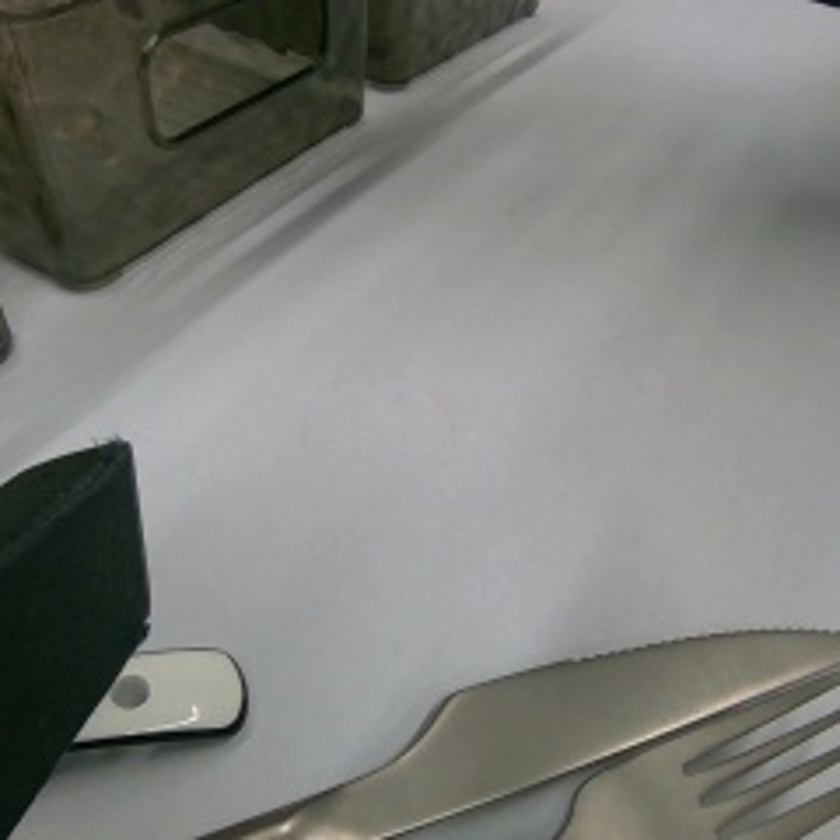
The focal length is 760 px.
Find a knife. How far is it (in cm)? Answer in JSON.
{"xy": [533, 726], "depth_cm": 14.5}
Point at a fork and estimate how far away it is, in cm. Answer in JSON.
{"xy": [663, 796], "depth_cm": 13.9}
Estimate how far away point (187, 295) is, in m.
0.23
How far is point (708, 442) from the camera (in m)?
0.21
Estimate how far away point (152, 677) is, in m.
0.14
